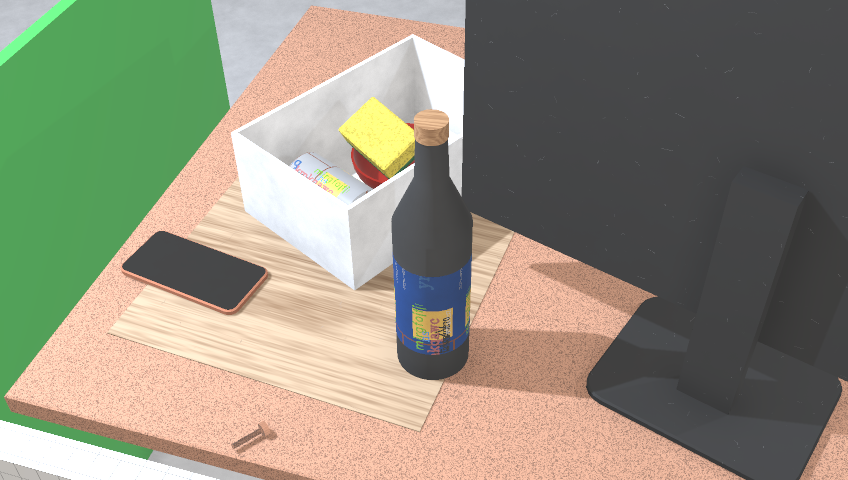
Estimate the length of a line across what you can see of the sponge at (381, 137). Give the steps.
Actual size: about 6.5 cm
Opposite edges: (364, 157), (399, 118)
Apparent size = sqrt((399 - 364)^2 + (157 - 118)^2) = 52 px
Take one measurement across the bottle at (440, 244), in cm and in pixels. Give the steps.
Actual size: about 7.3 cm
Opposite edges: (392, 244), (471, 244)
Apparent size = 471 - 392 = 79 px
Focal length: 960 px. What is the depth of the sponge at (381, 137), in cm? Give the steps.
Distance = focal length * actual size / apparent size = 960 * 6.5 / 52 = 120.0 cm
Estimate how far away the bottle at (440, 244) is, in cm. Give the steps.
Distance = focal length * actual size / apparent size = 960 * 7.3 / 79 = 88.7 cm
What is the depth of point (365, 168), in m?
1.214
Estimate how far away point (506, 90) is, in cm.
90.7
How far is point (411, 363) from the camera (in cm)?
98.0
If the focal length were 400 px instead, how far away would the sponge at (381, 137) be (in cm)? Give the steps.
Distance = focal length * actual size / apparent size = 400 * 6.5 / 52 = 50.0 cm
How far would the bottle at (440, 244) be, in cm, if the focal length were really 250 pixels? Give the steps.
Distance = focal length * actual size / apparent size = 250 * 7.3 / 79 = 23.1 cm
